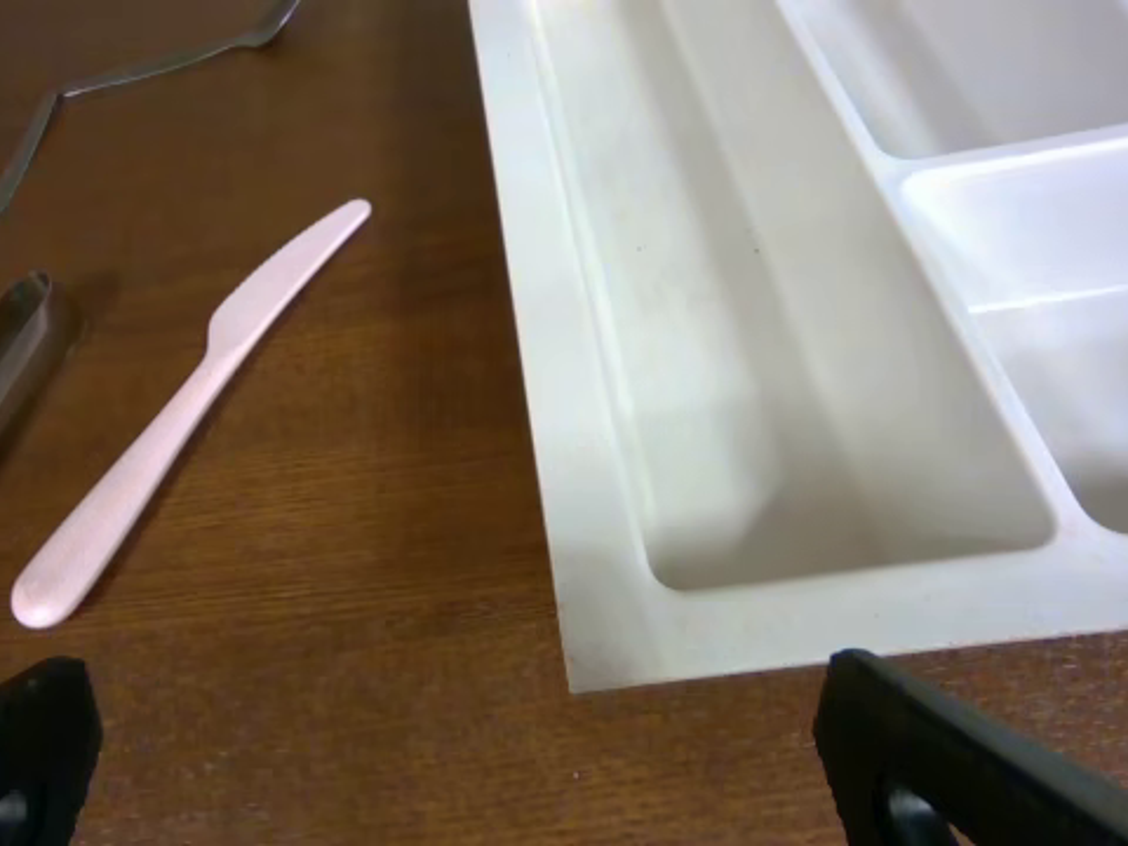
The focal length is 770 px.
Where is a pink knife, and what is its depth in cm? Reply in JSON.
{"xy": [62, 574], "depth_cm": 21.6}
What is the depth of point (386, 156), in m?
0.294
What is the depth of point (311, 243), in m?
0.272
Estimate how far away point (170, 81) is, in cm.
34.6
